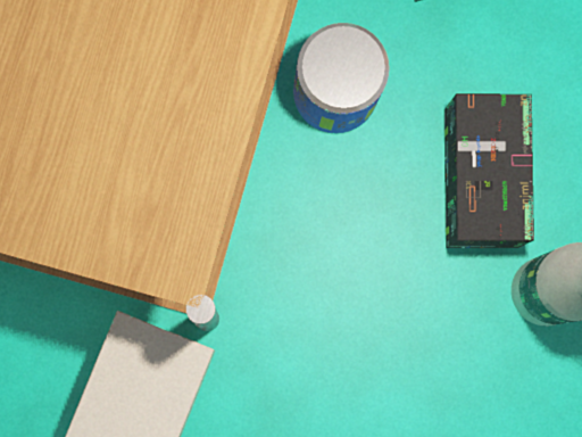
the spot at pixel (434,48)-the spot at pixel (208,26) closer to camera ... the spot at pixel (208,26)
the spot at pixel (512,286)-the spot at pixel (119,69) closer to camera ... the spot at pixel (119,69)
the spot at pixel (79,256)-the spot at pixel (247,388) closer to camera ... the spot at pixel (79,256)
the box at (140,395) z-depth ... 1.22m
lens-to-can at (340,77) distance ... 1.21m
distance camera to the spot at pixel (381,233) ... 1.31m
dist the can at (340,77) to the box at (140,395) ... 0.30m
